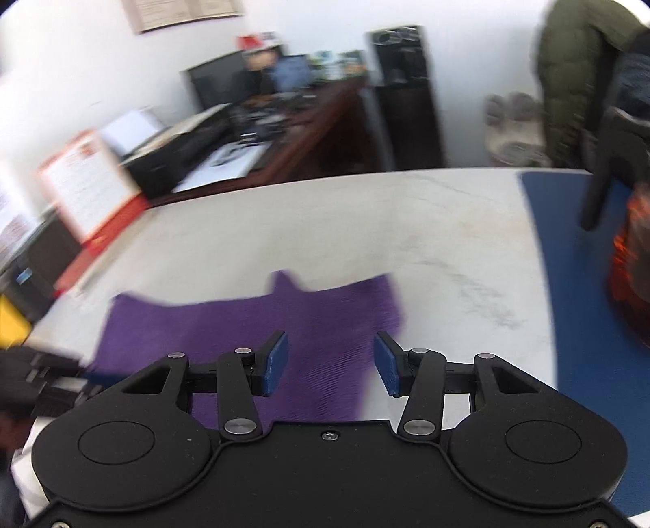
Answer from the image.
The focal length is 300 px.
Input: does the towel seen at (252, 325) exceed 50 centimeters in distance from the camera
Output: No.
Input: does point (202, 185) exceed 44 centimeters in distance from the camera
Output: Yes.
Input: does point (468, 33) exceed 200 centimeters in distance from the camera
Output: No.
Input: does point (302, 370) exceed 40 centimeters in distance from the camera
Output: No.
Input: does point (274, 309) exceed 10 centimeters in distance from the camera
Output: Yes.
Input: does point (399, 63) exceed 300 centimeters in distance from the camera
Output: No.
